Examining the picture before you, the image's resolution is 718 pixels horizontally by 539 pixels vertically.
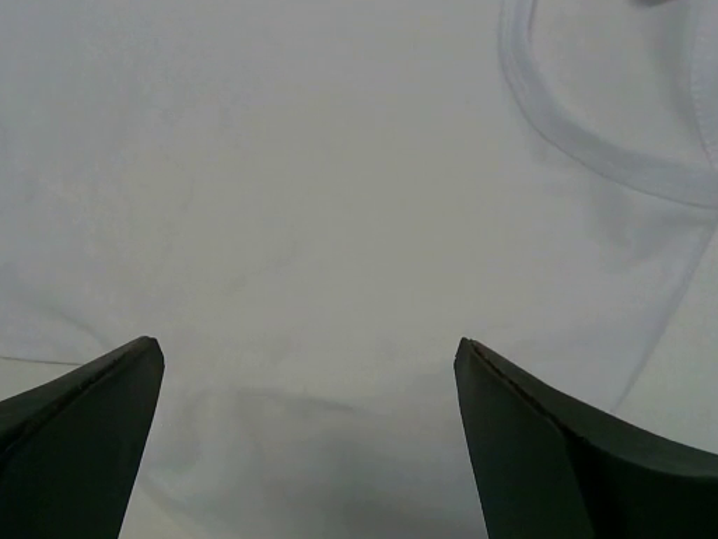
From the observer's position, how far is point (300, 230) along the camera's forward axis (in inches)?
10.10

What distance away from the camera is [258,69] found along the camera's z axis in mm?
269

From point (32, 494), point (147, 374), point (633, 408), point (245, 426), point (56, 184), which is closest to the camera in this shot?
point (32, 494)

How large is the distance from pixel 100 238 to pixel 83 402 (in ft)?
0.652

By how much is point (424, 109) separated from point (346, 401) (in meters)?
0.136

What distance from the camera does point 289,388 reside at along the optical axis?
0.820 feet

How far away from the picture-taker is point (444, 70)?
0.252 metres

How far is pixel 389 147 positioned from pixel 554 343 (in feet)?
0.366

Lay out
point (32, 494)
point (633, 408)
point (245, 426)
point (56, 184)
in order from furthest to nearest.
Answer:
point (56, 184) → point (245, 426) → point (633, 408) → point (32, 494)

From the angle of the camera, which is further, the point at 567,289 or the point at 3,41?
the point at 3,41

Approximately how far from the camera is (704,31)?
233 mm

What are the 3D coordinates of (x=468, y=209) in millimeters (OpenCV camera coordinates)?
(47, -26, 243)

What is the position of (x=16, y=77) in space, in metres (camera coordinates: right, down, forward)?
(-0.190, -0.107, 0.296)

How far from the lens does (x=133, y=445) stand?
0.126m

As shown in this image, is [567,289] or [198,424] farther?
[198,424]

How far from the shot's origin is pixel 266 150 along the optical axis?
26.4cm

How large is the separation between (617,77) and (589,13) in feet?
0.102

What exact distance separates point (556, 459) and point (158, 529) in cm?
23.2

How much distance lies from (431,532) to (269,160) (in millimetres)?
184

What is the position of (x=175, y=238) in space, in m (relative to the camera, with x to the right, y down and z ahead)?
(-0.091, -0.015, 0.268)

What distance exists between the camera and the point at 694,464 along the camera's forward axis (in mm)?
70

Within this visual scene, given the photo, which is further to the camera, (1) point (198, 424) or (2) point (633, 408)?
(1) point (198, 424)

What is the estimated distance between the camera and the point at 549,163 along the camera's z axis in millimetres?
239
